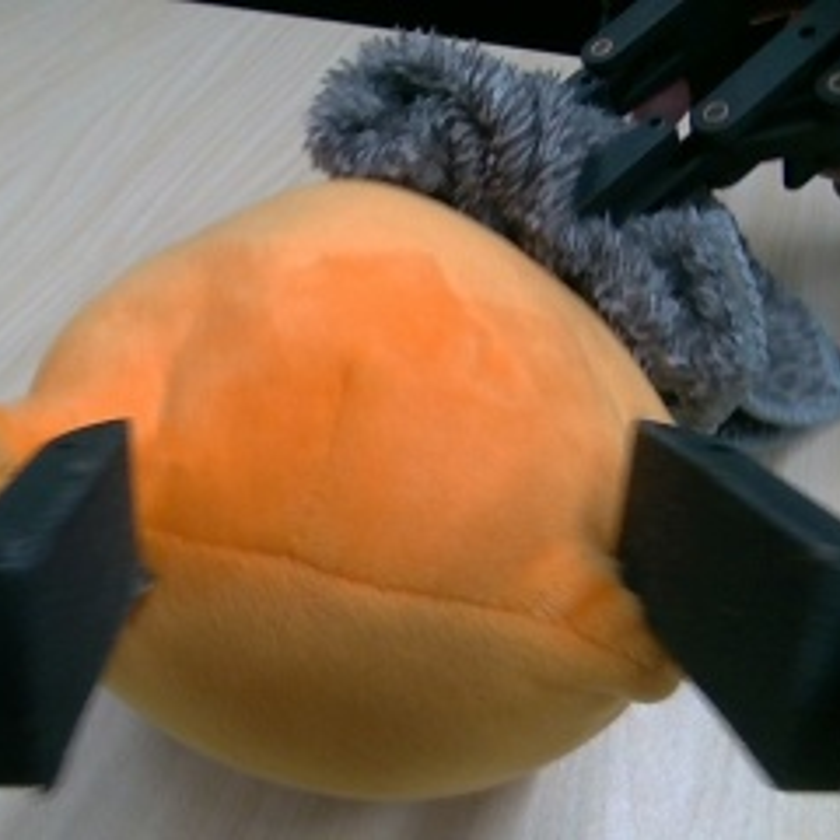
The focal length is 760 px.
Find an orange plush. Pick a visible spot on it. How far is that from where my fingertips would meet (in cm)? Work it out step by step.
Where the fingertips would meet: at (376, 470), depth ~ 11.4 cm
Orange plush: at (379, 393), depth ~ 8.8 cm
Ahead = object depth - fingertip depth = 8.8 - 11.4 = -2.6 cm
Right of the fingertips ~ -0.2 cm
Down from the fingertips ~ -1.1 cm
Distance = sqrt(ahead**2 + right**2 + down**2) = sqrt((-2.6)**2 + (-0.2)**2 + (-1.1)**2) = 2.8 cm
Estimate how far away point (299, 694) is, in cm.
8.9
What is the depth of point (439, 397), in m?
0.088
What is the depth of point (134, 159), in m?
0.354
